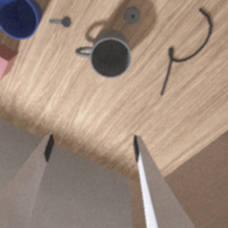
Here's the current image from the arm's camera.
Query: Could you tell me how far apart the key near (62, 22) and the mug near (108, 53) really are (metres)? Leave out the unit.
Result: 0.129
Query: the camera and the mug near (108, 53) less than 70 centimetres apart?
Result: yes
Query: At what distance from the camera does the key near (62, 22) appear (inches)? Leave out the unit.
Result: 17.5
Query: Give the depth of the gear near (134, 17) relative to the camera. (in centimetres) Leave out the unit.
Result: 42.7
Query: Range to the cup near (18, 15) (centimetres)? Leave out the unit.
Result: 43.2
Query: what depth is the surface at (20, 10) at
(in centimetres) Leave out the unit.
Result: 42.8
